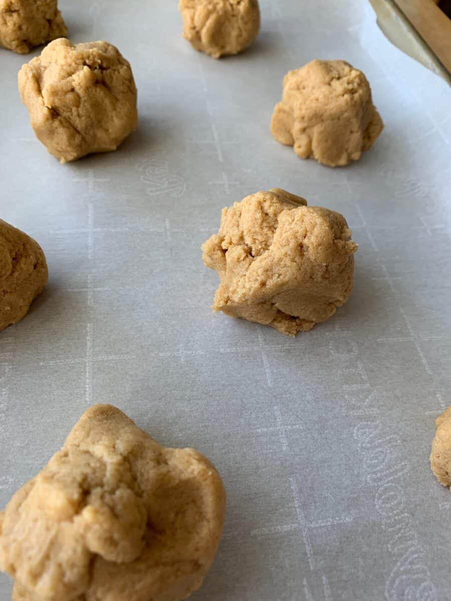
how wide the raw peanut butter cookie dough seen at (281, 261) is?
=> roughly 4.2 cm
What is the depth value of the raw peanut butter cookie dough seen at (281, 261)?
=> roughly 22.1 cm
